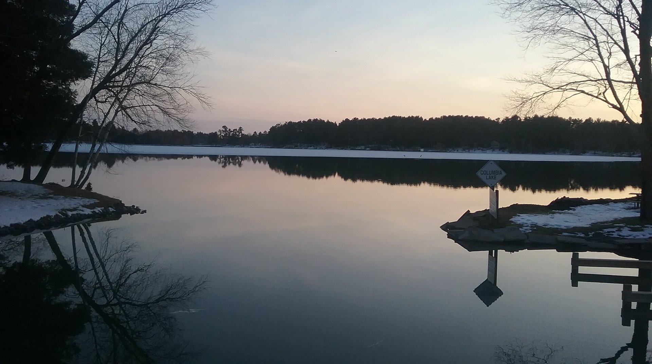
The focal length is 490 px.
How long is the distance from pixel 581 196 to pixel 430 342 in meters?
21.4

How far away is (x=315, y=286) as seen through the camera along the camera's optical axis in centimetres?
791

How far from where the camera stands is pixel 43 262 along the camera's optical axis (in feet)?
29.7

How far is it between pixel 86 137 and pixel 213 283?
1744 cm

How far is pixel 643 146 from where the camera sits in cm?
1382

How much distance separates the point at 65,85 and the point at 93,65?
1673 mm

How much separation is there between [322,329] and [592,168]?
5373 cm

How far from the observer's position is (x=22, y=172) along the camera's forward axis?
3031 centimetres

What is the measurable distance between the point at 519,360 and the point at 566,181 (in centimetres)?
3173

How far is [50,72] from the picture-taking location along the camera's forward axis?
15.6m

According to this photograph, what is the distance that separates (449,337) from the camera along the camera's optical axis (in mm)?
5789

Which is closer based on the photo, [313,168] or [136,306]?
[136,306]

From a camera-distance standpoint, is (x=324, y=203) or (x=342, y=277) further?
(x=324, y=203)

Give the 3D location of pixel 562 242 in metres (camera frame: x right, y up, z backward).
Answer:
(5.71, -1.46, -11.77)

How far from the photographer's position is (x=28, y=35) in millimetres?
11828

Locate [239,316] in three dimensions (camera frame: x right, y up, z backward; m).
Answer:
(-1.13, -1.77, -6.38)

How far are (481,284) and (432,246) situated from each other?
10.7 feet

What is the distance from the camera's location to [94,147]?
20.1 metres

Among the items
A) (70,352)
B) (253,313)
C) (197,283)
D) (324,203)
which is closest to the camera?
(70,352)

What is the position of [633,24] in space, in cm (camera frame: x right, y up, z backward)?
(861, 442, -1365)

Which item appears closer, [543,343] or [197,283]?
[543,343]

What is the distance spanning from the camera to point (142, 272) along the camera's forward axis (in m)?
8.45

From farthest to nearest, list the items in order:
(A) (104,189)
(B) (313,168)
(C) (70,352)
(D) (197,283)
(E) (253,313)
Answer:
1. (B) (313,168)
2. (A) (104,189)
3. (D) (197,283)
4. (E) (253,313)
5. (C) (70,352)
